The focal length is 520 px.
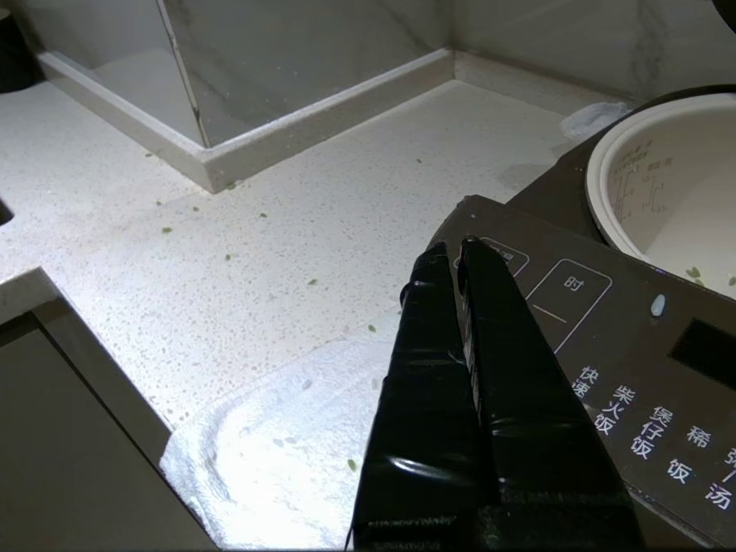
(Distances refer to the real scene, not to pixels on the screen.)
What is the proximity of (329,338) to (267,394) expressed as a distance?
0.07 meters

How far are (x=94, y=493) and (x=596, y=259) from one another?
0.75 m

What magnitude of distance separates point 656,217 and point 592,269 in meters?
0.20

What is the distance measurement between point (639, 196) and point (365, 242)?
0.850 feet

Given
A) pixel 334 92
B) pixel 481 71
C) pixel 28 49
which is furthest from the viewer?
pixel 28 49

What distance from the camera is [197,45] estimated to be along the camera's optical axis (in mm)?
515

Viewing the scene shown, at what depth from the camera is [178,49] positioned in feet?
1.66

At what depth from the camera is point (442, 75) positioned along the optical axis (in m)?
0.75

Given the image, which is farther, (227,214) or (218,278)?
(227,214)

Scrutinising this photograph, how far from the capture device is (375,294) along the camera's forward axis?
44.1 cm

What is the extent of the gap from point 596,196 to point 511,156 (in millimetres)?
364

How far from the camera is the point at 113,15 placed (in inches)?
22.42

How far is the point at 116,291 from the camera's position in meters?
0.48

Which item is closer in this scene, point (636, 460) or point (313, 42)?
point (636, 460)

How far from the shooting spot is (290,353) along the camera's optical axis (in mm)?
405

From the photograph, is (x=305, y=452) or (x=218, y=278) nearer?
(x=305, y=452)

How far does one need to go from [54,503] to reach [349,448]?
1.728 feet

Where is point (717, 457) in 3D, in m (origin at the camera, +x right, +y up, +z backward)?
(0.085, -0.044, -0.116)

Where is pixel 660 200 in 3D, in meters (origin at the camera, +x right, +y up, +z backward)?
(0.191, 0.049, -0.318)

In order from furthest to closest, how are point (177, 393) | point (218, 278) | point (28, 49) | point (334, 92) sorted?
1. point (28, 49)
2. point (334, 92)
3. point (218, 278)
4. point (177, 393)

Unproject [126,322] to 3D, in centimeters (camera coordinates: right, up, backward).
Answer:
(-20.0, -3.9, -45.2)

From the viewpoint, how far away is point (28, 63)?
2.725ft

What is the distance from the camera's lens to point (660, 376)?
0.13 m
